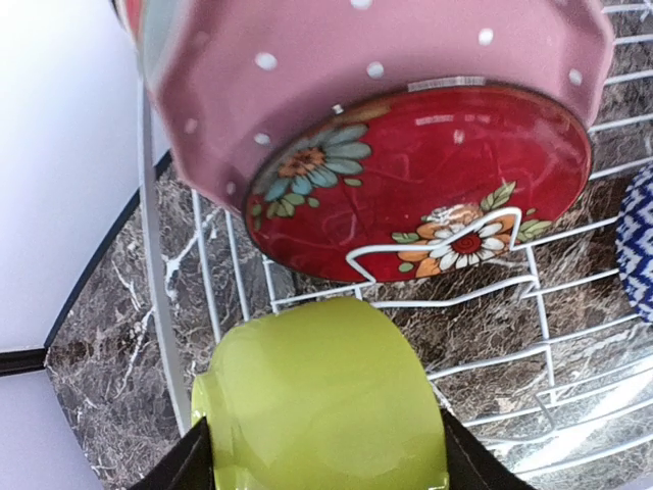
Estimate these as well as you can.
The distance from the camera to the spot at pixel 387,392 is 81 mm.
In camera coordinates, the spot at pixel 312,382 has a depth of 82 mm.
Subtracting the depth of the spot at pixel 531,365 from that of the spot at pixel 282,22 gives -95 mm.
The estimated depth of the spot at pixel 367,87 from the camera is 126 mm.
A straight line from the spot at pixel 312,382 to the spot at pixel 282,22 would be 109 mm long.
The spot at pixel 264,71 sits 118 mm from the camera.
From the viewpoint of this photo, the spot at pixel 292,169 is 123 mm away.
